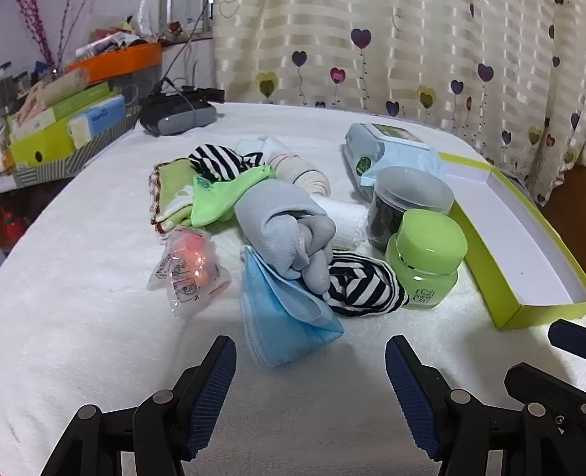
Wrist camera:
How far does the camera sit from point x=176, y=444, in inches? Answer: 2.2 in
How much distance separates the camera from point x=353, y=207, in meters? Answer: 0.214 m
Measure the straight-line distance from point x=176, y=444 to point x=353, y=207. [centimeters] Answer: 19.4 cm
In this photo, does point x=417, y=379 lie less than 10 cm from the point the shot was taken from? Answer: Yes
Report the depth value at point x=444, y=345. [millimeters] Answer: 167 mm
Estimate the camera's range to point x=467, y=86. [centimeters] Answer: 65.7 cm
